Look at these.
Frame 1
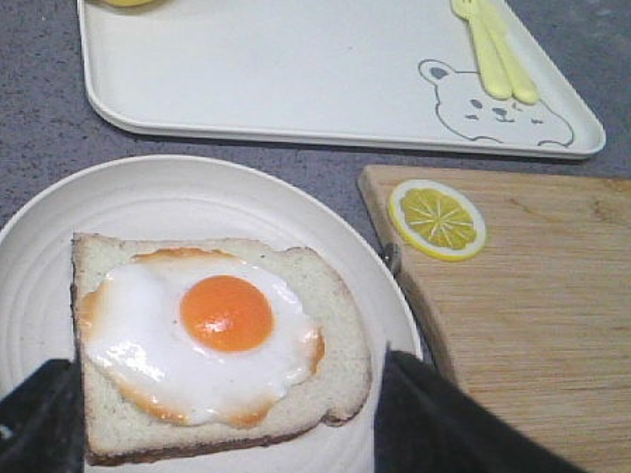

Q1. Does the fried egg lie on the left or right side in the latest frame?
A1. left

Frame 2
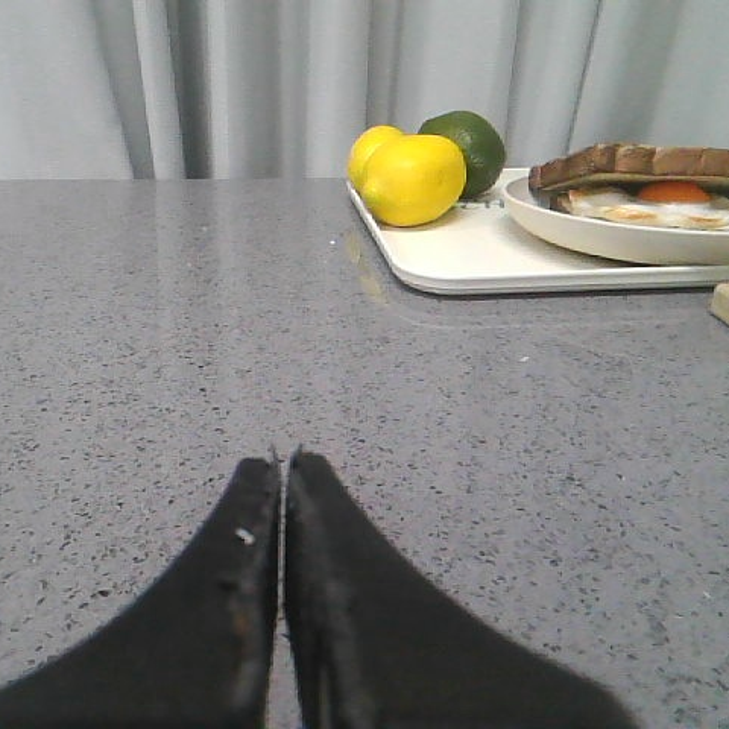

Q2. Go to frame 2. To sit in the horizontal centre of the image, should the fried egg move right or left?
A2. left

